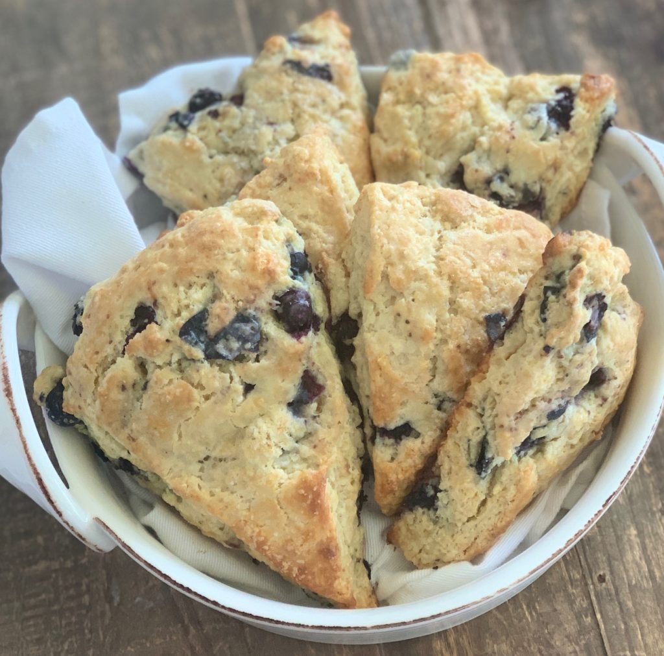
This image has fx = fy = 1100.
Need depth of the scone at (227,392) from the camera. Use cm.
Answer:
Roughly 27.3 cm.
